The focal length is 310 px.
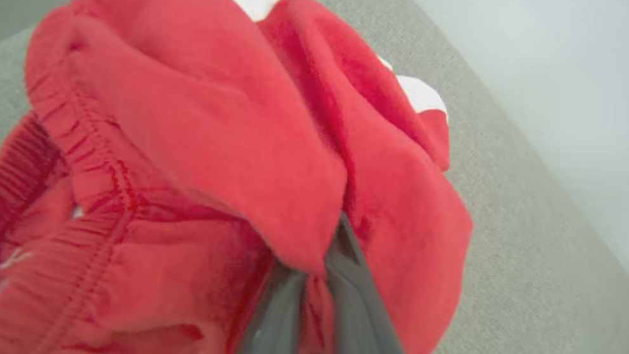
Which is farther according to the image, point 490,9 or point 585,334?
point 490,9

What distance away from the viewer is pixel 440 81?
297 mm

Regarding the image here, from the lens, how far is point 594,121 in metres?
0.372

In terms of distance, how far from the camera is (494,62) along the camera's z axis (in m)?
0.392

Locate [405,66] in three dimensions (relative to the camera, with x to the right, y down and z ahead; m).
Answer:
(0.082, -0.100, 0.288)

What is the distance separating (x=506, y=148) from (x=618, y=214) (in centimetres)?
29.3

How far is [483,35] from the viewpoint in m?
0.380

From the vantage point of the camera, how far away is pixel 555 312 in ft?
0.792

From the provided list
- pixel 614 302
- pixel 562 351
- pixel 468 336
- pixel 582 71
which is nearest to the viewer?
pixel 468 336

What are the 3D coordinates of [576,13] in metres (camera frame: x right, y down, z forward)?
(0.271, -0.170, 0.320)

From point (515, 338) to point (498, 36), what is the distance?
0.334m

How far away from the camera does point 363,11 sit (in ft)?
0.944

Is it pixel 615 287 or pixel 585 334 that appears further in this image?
pixel 615 287

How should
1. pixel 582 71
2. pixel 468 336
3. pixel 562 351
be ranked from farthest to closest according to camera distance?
pixel 582 71
pixel 562 351
pixel 468 336

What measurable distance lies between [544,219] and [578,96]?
0.180 m

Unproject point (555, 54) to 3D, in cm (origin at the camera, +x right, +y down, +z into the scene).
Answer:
(27.4, -13.9, 35.2)

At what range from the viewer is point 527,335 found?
0.710 ft

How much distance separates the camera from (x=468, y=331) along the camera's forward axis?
0.194 meters

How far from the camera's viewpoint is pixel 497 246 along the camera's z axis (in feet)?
0.784

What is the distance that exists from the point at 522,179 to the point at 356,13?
224 millimetres

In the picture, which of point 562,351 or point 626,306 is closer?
point 562,351

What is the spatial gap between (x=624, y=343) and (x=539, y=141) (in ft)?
0.857

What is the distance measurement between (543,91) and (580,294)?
246 millimetres
